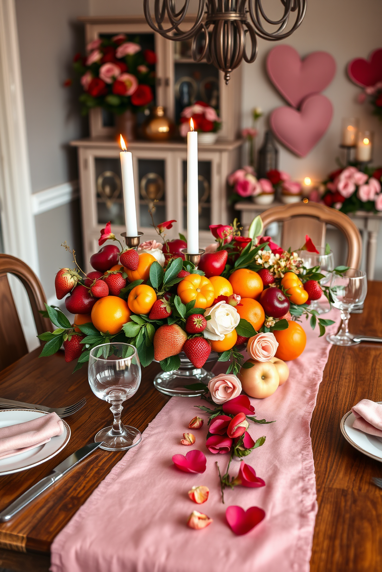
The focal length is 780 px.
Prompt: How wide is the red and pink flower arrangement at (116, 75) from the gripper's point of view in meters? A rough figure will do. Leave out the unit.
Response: 0.3

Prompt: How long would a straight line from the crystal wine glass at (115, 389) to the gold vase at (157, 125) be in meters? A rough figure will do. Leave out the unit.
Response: 2.2

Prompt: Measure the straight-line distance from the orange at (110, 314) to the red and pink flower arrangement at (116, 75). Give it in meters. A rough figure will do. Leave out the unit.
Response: 2.1

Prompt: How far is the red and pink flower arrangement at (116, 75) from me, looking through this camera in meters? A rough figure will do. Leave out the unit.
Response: 3.2

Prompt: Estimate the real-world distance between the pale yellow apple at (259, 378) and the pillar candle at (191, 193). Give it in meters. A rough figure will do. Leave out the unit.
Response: 0.4

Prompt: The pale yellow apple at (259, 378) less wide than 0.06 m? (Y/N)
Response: N.

